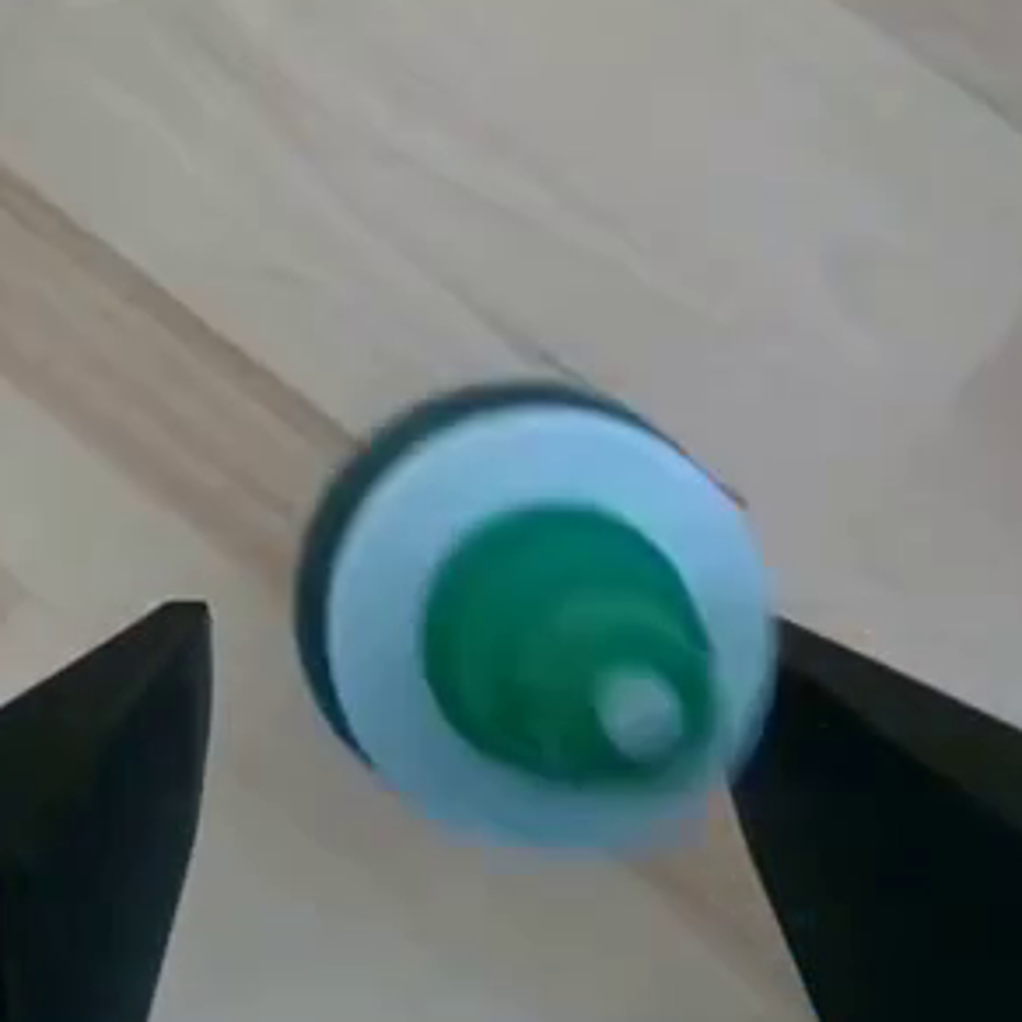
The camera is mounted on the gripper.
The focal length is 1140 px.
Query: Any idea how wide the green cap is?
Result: About 16 mm
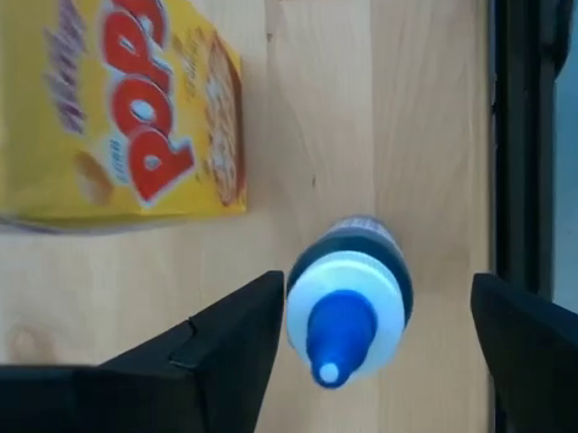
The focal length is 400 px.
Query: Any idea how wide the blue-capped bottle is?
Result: About 35 mm
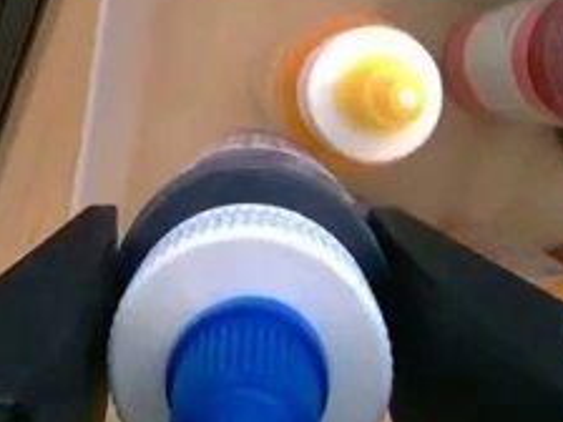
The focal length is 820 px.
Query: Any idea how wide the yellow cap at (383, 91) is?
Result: About 15 mm
